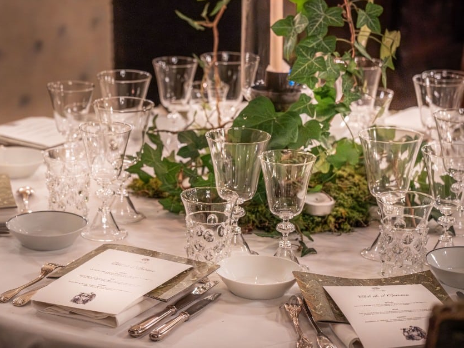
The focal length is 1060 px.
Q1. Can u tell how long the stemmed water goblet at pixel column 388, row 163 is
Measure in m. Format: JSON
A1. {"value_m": 0.19}

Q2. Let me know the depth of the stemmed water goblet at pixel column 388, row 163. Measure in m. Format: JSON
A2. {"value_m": 1.48}

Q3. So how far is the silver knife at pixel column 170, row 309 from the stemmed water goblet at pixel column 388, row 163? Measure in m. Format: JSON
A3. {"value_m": 0.39}

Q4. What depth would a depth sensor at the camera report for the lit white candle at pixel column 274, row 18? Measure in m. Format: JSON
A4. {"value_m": 1.66}

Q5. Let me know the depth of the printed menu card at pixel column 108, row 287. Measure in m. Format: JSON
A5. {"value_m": 1.33}

